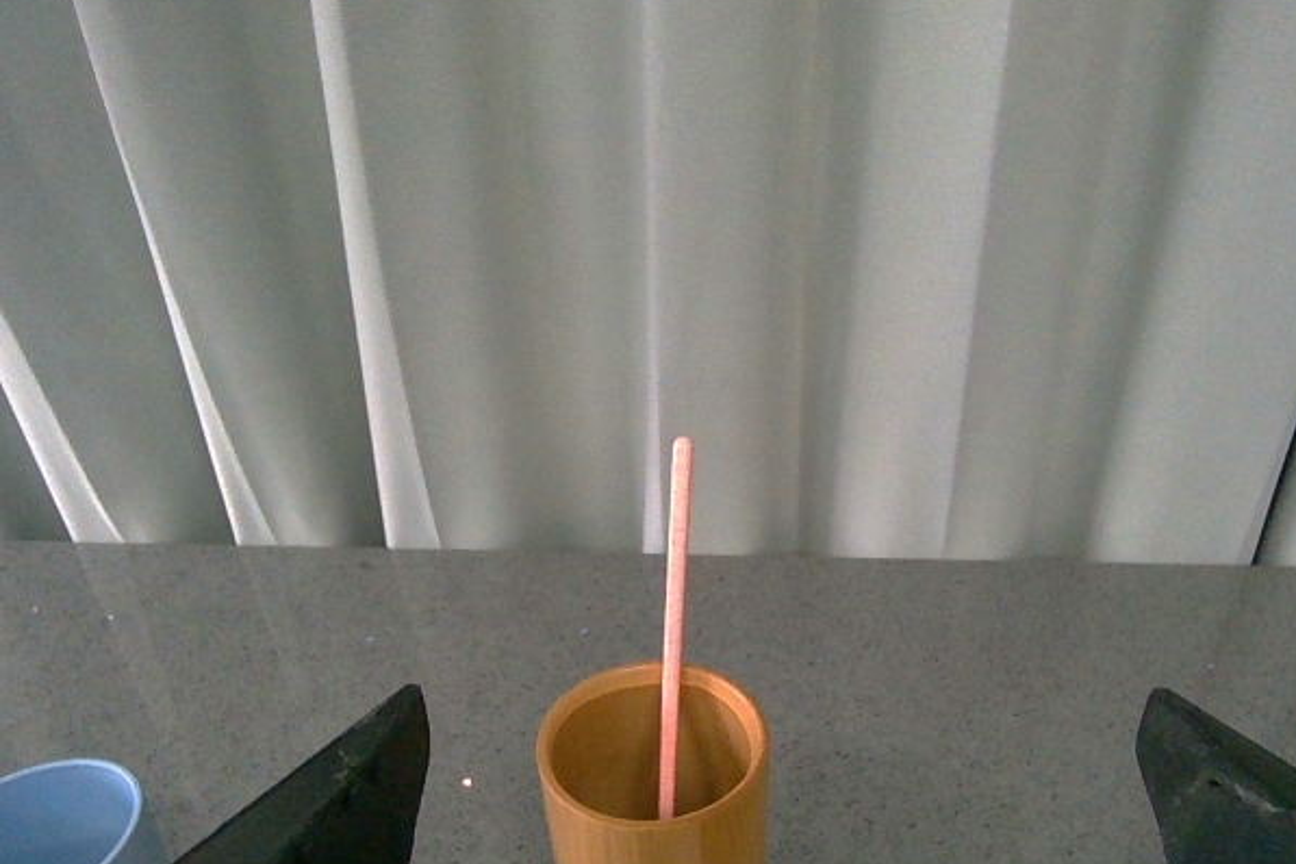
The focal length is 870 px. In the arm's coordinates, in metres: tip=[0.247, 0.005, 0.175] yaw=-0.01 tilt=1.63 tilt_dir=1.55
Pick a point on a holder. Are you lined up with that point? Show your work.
Holder: pixel (652, 839)
Going straight down, the gripper lands: below the picture
Gap right in the picture ≈ -0.025 m
Gap up in the picture ≈ 0.124 m
Picture right, in the arm's axes = (cos(yaw), sin(yaw)) = (cos(-0.01), sin(-0.01)) = (1.000, -0.010)
Picture up, in the arm's axes = (-sin(yaw), cos(yaw)) = (0.010, 1.000)
Move = gap right × picture right + gap up × picture up = -0.025 × (1.000, -0.010) + 0.124 × (0.010, 1.000) = (-0.024, 0.124) m
Target = tip + move = (0.247, 0.005) + (-0.024, 0.124) = (0.223, 0.129) m
Distance to move = √((-0.024)² + 0.124²) = 0.126 m
Lined up (within 0.02 m)? 0.126 ≥ 0.02, so no
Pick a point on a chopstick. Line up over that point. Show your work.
Chopstick: pixel (676, 619)
Going straight down, the gripper lands: below the picture
Gap right in the picture ≈ -0.018 m
Gap up in the picture ≈ 0.201 m
Picture right, in the arm's axes = (cos(yaw), sin(yaw)) = (cos(-0.01), sin(-0.01)) = (1.000, -0.010)
Picture up, in the arm's axes = (-sin(yaw), cos(yaw)) = (0.010, 1.000)
Move = gap right × picture right + gap up × picture up = -0.018 × (1.000, -0.010) + 0.201 × (0.010, 1.000) = (-0.016, 0.201) m
Target = tip + move = (0.247, 0.005) + (-0.016, 0.201) = (0.231, 0.206) m
Distance to move = √((-0.016)² + 0.201²) = 0.202 m
Lined up to begin with (within 0.02 m)? 0.202 ≥ 0.02, so no
